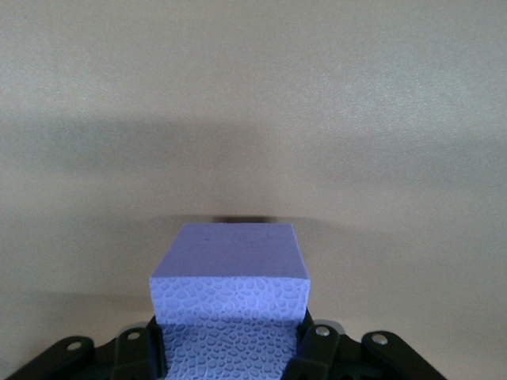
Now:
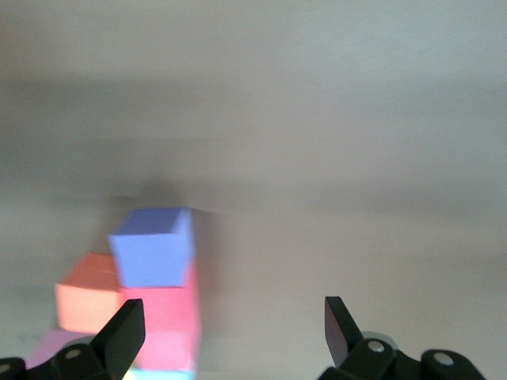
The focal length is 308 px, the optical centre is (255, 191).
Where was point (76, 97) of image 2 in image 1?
[20, 146]
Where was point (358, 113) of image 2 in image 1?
[472, 188]
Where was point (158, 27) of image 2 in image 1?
[162, 43]
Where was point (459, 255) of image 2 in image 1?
out of view
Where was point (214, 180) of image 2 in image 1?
hidden
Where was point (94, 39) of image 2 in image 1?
[58, 58]
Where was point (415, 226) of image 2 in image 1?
out of view
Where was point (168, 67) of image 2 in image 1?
[173, 105]
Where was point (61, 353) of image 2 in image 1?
on the gripper
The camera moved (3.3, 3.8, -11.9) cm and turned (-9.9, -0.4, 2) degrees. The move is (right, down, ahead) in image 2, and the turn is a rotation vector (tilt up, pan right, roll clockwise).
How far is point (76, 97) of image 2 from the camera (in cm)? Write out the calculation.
Match in image 1: (20, 146)
Lens distortion: small
Corrected for the turn = (20, 146) rotated by (9.9, 0.4, -2) degrees = (12, 99)
Disparity in x = 12 - 76 = -64 px
Pixels from centre = 12 - 255 = -243 px
Depth = (focal length · move right - pixels from centre · move ahead) / disparity = (308 · 3.3 - (-243) · (-11.9)) / (-64) = (1016.4 - 2891.7) / (-64) = -1875.3 / (-64) = 29.3 cm
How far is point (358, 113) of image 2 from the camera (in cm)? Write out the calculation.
Match in image 1: (472, 188)
Lens distortion: small
Corrected for the turn = (472, 188) rotated by (9.9, 0.4, -2) degrees = (478, 126)
Disparity in x = 478 - 358 = 120 px
Pixels from centre = 478 - 255 = 223 px
Depth = (focal length · move right - pixels from centre · move ahead) / disparity = (308 · 3.3 - 223 · (-11.9)) / 120 = (1016.4 - (-2653.7)) / 120 = 3670.1 / 120 = 30.6 cm
